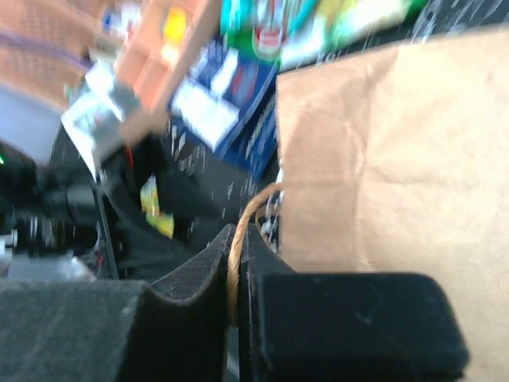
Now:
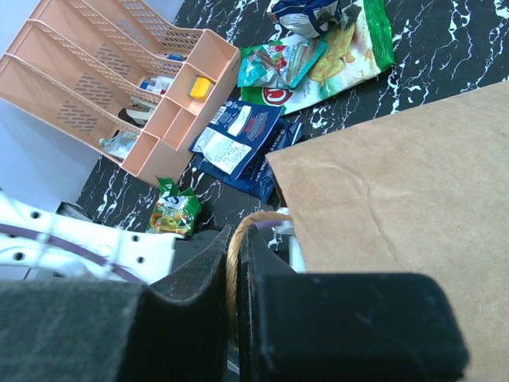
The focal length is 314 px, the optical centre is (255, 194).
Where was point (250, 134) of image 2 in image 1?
[238, 92]
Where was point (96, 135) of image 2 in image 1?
[58, 84]
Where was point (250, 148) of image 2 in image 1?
[237, 110]
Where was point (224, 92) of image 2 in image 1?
[205, 28]
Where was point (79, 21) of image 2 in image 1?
out of view
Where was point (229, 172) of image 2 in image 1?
[213, 144]
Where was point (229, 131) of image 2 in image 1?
[212, 87]
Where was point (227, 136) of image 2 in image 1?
[211, 93]
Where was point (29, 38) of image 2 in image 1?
out of view
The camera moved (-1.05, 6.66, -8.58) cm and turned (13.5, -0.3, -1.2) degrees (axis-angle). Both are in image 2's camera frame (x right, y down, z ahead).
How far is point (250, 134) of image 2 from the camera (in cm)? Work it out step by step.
Same point in image 1: (238, 92)
Lens distortion: small
Without the rotation = (238, 92) rotated by (-13.5, 0.3, 1.2) degrees = (242, 169)
Parallax in y = 169 - 134 = 35 px
Pixels from centre = 169 - 194 = -25 px
Depth = (focal length * move down - pixels from centre * move ahead) / parallax = (314 * 6.66 - (-25) * (-8.58)) / 35 = (2091.24 - 214.5) / 35 = 1876.74 / 35 = 53.6 cm
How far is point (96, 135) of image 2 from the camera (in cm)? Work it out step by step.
Same point in image 1: (58, 84)
Lens distortion: small
Without the rotation = (58, 84) rotated by (-13.5, 0.3, 1.2) degrees = (72, 159)
Parallax in x = 72 - 96 = -24 px
Pixels from centre = 72 - 255 = -183 px
Depth = (focal length * move right - pixels from centre * move ahead) / parallax = (314 * (-1.05) - (-183) * (-8.58)) / (-24) = (-329.7 - 1570.14) / (-24) = -1899.84 / (-24) = 79.2 cm
